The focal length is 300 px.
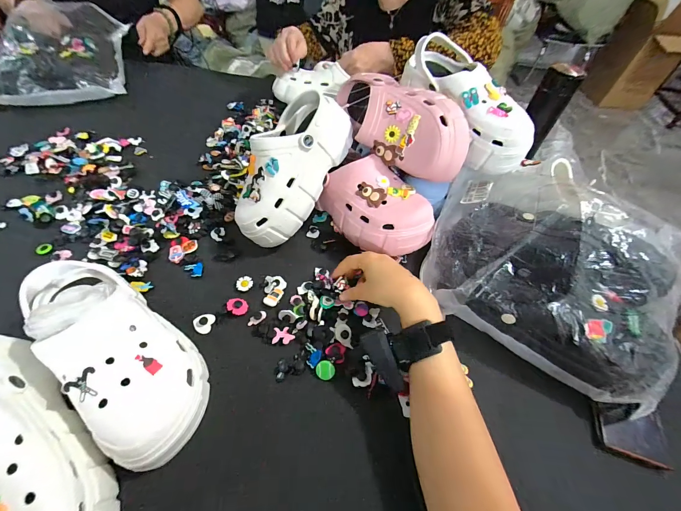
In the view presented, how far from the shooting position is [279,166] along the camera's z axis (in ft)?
1.401

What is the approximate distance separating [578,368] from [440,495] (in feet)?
0.748

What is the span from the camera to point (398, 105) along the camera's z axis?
1.435 feet

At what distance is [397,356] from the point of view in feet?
1.095

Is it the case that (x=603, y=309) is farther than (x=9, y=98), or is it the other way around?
(x=9, y=98)

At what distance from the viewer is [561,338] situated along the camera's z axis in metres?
0.351

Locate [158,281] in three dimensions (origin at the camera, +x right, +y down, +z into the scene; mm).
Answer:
(-272, 38, 445)

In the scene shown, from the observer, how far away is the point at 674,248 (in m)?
0.399

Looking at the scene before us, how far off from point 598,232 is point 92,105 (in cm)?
101.8

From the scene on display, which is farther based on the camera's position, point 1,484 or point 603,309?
point 603,309

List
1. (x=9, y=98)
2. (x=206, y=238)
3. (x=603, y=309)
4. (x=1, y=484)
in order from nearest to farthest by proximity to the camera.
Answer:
(x=1, y=484), (x=603, y=309), (x=206, y=238), (x=9, y=98)

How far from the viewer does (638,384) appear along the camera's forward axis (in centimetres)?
33.5

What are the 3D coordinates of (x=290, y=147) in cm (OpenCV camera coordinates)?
(-7.2, -15.6, 42.9)

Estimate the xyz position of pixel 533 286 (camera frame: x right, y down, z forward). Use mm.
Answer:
(234, 38, 361)

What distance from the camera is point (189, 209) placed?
0.515 metres

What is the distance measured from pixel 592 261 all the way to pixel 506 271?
0.291ft

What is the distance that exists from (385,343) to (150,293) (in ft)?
1.117

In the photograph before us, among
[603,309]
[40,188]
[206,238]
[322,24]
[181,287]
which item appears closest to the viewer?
[603,309]

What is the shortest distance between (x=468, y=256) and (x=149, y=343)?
1.285 ft

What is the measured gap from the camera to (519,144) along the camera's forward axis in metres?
0.436

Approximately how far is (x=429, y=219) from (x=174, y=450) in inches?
16.30

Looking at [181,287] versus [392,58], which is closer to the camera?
[181,287]

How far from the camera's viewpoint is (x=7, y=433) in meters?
0.242
